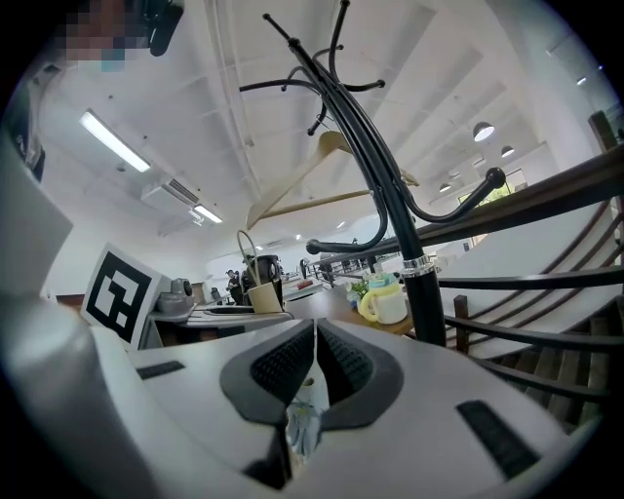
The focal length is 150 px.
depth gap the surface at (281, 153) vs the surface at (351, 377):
295.0 centimetres.
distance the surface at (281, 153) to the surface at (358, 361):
379.7 centimetres.
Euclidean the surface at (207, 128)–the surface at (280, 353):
315.4 centimetres.
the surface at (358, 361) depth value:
6.2 centimetres.
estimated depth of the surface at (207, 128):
170.4 centimetres.
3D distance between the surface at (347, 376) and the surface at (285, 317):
8.2 centimetres.
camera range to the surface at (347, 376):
6.7 centimetres.
